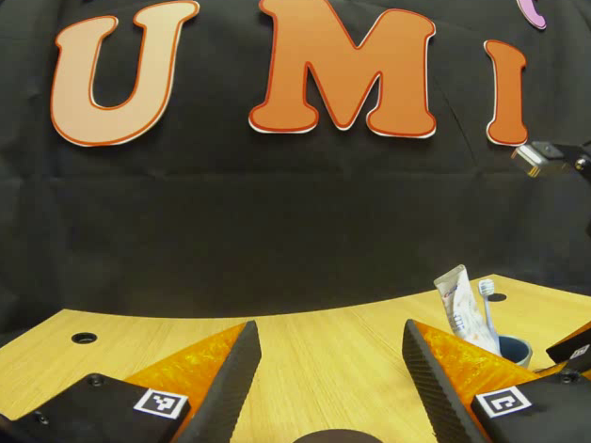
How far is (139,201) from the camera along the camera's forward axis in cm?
47.6

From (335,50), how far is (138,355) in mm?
685

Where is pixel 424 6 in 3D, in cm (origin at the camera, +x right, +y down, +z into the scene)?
(27.7, -54.5, 46.1)

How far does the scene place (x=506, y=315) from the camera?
1.497 feet

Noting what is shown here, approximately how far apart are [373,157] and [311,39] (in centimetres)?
27.8

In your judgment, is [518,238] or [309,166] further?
[518,238]

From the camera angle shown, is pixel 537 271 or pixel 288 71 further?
pixel 537 271

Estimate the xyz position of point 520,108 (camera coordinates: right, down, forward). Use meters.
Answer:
(0.588, -0.328, 0.575)

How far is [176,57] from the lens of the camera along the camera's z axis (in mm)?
415

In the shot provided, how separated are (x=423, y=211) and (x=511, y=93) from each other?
0.442 metres

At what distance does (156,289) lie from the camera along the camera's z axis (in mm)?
526

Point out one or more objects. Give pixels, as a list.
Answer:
- cup [513,349]

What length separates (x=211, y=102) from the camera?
17.84 inches

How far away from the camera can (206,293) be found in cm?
54.8

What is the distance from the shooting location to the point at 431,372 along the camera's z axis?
0.303 feet

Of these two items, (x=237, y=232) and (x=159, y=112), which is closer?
(x=159, y=112)

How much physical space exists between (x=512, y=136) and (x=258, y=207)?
65.0 cm

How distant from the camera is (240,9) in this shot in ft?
1.339
